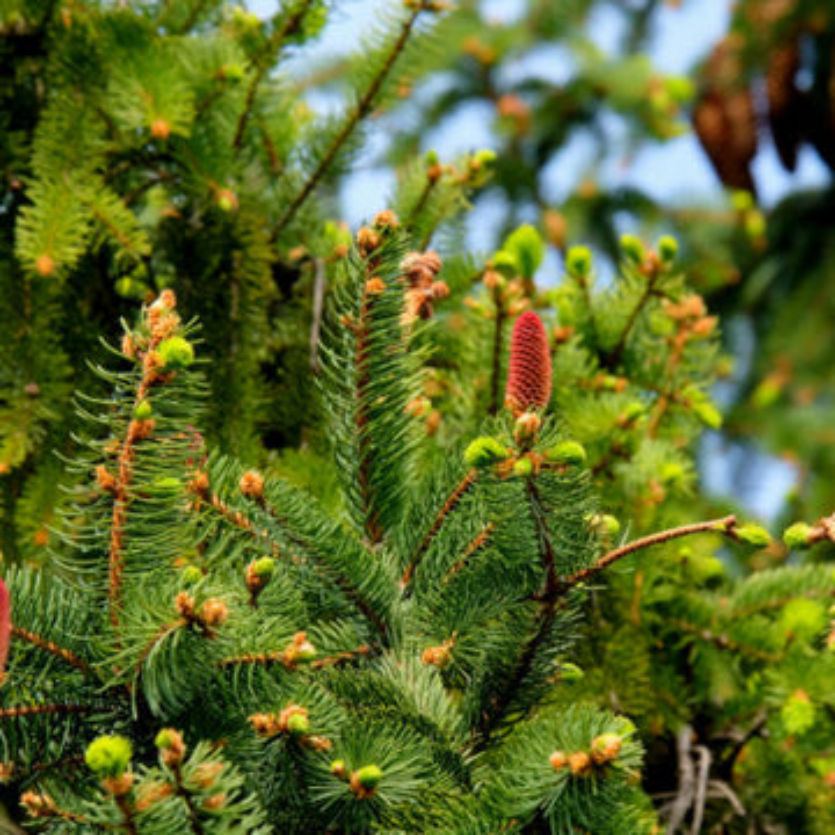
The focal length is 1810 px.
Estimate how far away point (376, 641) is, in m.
0.701
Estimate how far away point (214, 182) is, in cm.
89.1
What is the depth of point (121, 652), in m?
0.614
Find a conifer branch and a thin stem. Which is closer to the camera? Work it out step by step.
Conifer branch: at (362, 420), depth ~ 70.1 cm
Thin stem: at (349, 124), depth ~ 92.6 cm
Compare the depths: 70.1 < 92.6
Answer: conifer branch
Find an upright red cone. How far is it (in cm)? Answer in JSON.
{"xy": [527, 367], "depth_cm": 68.4}
